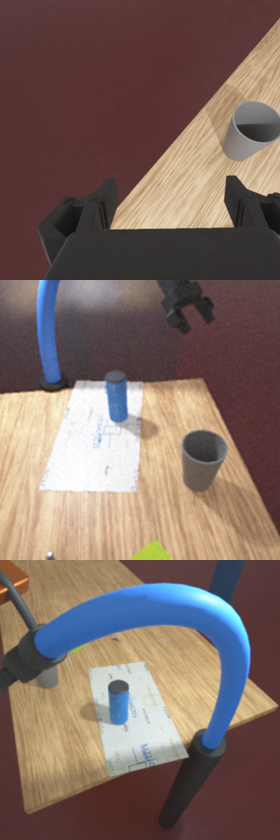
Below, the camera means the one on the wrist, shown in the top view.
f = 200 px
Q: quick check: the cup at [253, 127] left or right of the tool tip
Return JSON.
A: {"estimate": "right"}
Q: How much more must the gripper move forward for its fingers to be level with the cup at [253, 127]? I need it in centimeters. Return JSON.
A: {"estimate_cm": 26.9}
